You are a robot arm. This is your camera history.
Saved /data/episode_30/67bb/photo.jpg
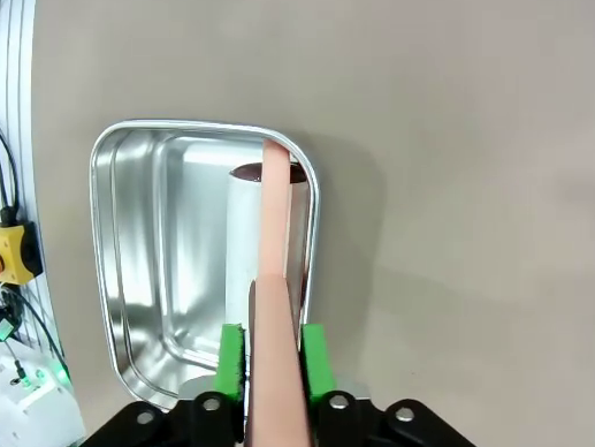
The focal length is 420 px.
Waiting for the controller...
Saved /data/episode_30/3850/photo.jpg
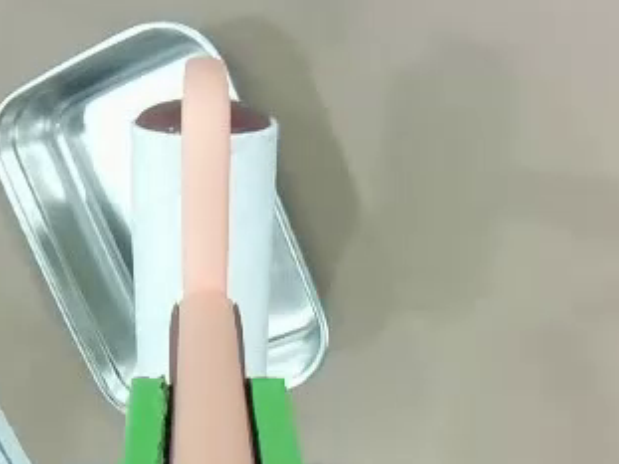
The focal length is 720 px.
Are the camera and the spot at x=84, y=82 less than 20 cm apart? Nope.
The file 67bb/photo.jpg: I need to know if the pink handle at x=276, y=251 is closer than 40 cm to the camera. Yep.
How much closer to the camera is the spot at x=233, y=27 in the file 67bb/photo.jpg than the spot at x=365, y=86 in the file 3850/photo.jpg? 13.5 cm.
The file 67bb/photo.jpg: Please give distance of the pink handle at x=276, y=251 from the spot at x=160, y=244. 11.6 cm.
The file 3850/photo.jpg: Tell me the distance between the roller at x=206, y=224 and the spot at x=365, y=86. 19.9 cm.
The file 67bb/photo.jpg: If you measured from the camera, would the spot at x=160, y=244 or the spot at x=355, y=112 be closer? The spot at x=355, y=112.
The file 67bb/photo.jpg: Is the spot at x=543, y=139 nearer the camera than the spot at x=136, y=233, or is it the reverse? The spot at x=543, y=139.
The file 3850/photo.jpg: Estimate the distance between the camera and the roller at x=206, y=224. 18.1 cm.
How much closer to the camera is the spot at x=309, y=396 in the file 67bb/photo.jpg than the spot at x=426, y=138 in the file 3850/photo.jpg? 23.9 cm.
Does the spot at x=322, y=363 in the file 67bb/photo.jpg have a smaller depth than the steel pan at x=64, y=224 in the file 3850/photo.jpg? Yep.
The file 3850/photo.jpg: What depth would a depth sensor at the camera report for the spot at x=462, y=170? 36.2 cm.
